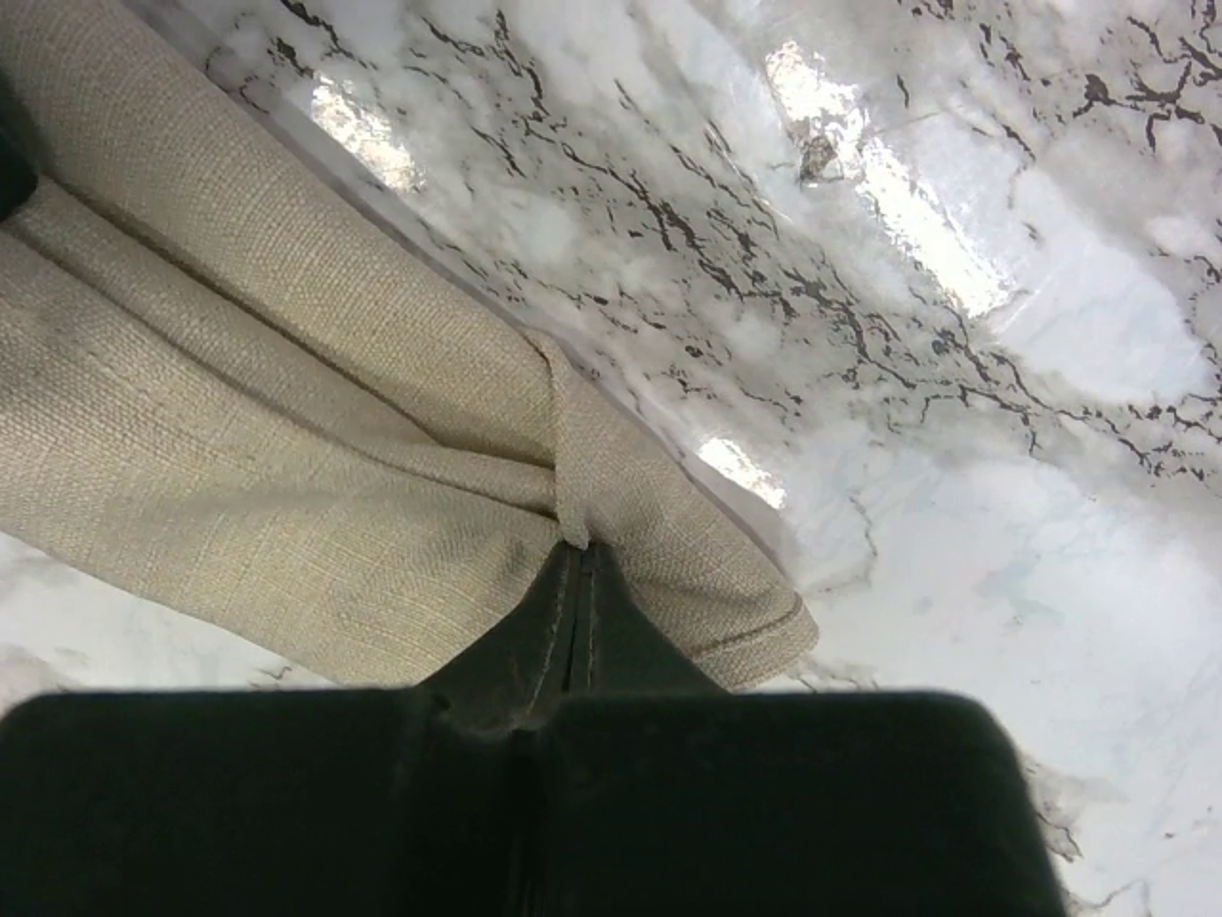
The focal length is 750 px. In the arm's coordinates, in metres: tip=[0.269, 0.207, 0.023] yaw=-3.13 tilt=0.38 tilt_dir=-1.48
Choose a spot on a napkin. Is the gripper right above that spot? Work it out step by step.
Napkin: pixel (249, 381)
Spot straight below the gripper: (588, 528)
Gap right in the picture ≈ -0.055 m
Gap up in the picture ≈ 0.042 m
Picture right, in the arm's axes = (cos(yaw), sin(yaw)) = (cos(-3.13), sin(-3.13)) = (-1.000, -0.012)
Picture up, in the arm's axes = (-sin(yaw), cos(yaw)) = (0.012, -1.000)
Move = gap right × picture right + gap up × picture up = -0.055 × (-1.000, -0.012) + 0.042 × (0.012, -1.000) = (0.056, -0.041) m
Target = tip + move = (0.269, 0.207) + (0.056, -0.041) = (0.325, 0.166) m
Length of the move = √(0.056² + (-0.041)²) = 0.069 m
Lined up (within 0.02 m)? 0.069 ≥ 0.02, so no
